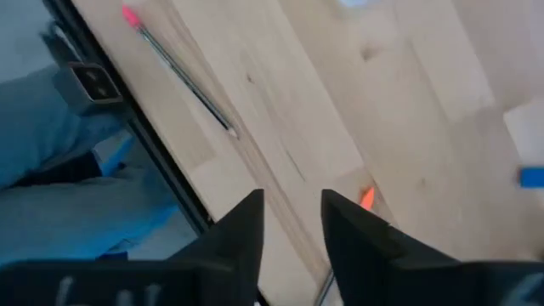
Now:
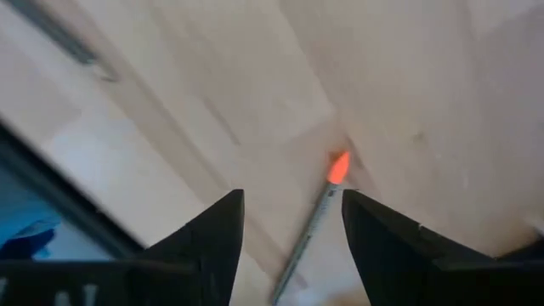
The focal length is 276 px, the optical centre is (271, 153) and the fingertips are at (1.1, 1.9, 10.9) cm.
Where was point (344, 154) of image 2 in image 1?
[371, 191]
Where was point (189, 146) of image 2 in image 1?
[274, 180]
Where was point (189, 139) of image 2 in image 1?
[275, 176]
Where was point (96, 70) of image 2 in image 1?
[231, 133]
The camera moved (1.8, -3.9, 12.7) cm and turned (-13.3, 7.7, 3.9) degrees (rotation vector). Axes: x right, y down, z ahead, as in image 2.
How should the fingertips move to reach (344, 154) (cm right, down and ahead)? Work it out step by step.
Same point in image 1: (371, 191)
Lens distortion: small
Without the rotation = (371, 191) rotated by (13.3, -7.7, -3.9) degrees = (331, 121)
Parallax in y = 121 − 154 = -33 px
Pixels from centre = 121 − 153 = -32 px
Depth = (focal length × move down − pixels from centre × move ahead) ÷ parallax = (276 × (-3.9) − (-32) × 12.7) ÷ (-33) = (-1076.4 − (-406.4)) ÷ (-33) = -670 ÷ (-33) = 20.3 cm
Right of the camera = (x − centre x) × depth ÷ focal length = (344 − 271) × 20.3 ÷ 276 = 5.4 cm
Down from the camera = (y − centre y) × depth ÷ focal length = (154 − 153) × 20.3 ÷ 276 = 0.1 cm
From the fingertips = (right, down, depth) − fingertips = (5.4, 0.1, 20.3) − (1.1, 1.9, 10.9) = (4.3, -1.8, 9.4) cm
Would the fingertips close on that exact spot? no
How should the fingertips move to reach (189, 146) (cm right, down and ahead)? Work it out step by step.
Same point in image 1: (274, 180)
Lens distortion: small
Without the rotation = (274, 180) rotated by (13.3, -7.7, -3.9) degrees = (236, 117)
Parallax in x = 236 − 189 = 47 px
Pixels from centre = 236 − 271 = -35 px
Depth = (focal length × move right − pixels from centre × move ahead) ÷ parallax = (276 × 1.8 − (-35) × 12.7) ÷ 47 = (496.8 − (-444.5)) ÷ 47 = 941.3 ÷ 47 = 20.0 cm
Right of the camera = (x − centre x) × depth ÷ focal length = (189 − 271) × 20.0 ÷ 276 = -5.9 cm
Down from the camera = (y − centre y) × depth ÷ focal length = (146 − 153) × 20.0 ÷ 276 = -0.5 cm
From the fingertips = (right, down, depth) − fingertips = (-5.9, -0.5, 20.0) − (1.1, 1.9, 10.9) = (-7.0, -2.4, 9.1) cm
Would the fingertips close on that exact spot? no
